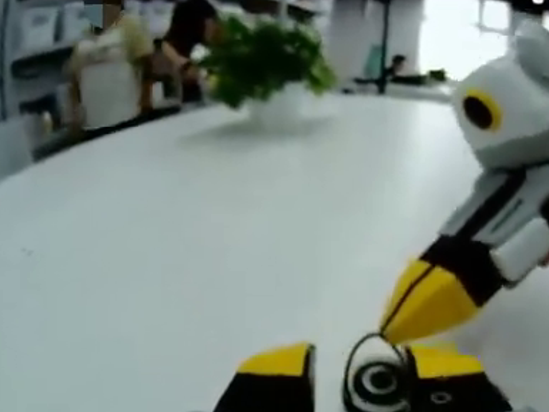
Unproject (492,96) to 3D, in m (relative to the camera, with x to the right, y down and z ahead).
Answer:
(0.113, -0.061, 0.124)

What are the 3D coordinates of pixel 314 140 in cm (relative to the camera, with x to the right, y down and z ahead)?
(9.0, -15.2, 68.9)

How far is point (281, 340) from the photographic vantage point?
199mm

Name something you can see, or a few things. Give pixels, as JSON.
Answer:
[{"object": "thin rubber ring", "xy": [354, 352]}]

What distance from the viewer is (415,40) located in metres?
4.006

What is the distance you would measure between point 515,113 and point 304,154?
0.474 meters

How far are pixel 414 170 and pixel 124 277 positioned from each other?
0.469 meters

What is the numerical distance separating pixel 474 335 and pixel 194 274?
24.1 cm

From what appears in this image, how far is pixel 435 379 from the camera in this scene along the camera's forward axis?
2.76 inches

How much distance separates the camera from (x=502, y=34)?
10.300 feet

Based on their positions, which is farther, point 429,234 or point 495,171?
point 429,234

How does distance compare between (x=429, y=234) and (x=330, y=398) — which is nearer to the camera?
(x=330, y=398)

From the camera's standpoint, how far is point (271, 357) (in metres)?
0.098

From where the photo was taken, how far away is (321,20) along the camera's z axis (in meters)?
3.955

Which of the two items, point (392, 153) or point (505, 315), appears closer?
point (505, 315)

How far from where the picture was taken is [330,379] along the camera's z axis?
16.5 centimetres

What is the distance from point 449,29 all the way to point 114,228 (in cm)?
520.1

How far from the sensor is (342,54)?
450.6 centimetres
